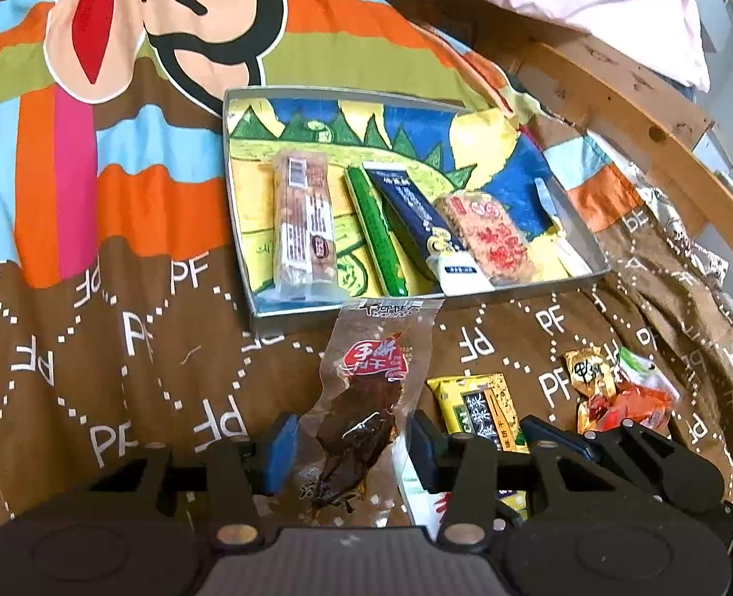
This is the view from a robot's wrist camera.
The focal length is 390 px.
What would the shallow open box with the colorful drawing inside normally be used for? Holding or storing small items
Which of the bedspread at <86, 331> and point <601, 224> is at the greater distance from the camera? point <601, 224>
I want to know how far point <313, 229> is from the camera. approx. 0.257m
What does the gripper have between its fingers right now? A clear plastic packet with dark brown food inside and a red label is between its fingers.
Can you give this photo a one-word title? Snacks
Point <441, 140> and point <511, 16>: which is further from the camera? point <511, 16>
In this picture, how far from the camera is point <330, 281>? approx. 0.241m
